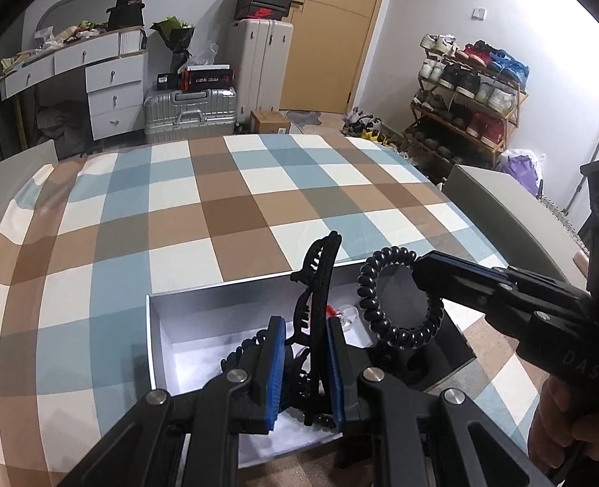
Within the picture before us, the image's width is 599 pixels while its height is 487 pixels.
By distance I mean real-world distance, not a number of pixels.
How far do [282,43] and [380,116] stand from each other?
1.168 meters

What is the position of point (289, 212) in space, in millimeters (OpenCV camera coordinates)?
(-11, -35, 305)

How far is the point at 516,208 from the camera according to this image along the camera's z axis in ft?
1.272

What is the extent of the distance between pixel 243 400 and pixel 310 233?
226mm

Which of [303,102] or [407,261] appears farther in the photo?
[303,102]

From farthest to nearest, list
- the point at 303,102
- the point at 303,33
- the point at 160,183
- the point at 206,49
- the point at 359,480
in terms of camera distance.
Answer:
the point at 303,102 > the point at 303,33 > the point at 206,49 > the point at 160,183 > the point at 359,480

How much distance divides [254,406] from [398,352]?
0.126 m

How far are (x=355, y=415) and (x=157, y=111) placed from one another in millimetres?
1374

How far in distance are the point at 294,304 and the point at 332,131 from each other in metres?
1.881

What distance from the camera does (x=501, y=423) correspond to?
0.483 feet

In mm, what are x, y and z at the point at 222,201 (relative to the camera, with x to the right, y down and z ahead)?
(-90, -49, 300)

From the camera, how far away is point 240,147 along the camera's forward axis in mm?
411

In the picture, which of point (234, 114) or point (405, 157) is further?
point (405, 157)

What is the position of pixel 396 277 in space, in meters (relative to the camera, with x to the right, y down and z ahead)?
(0.078, 0.026, 0.200)

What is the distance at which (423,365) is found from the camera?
0.535 feet

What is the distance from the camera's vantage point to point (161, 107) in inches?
40.14

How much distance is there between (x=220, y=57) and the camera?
4.789 ft

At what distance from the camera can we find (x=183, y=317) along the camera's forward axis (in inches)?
5.85

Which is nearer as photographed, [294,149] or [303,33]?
[294,149]

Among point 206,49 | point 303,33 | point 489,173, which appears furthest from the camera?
point 303,33

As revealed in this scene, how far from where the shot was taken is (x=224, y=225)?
27.0 centimetres

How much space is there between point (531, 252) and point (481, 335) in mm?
241

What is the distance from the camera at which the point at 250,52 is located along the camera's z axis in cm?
116.4
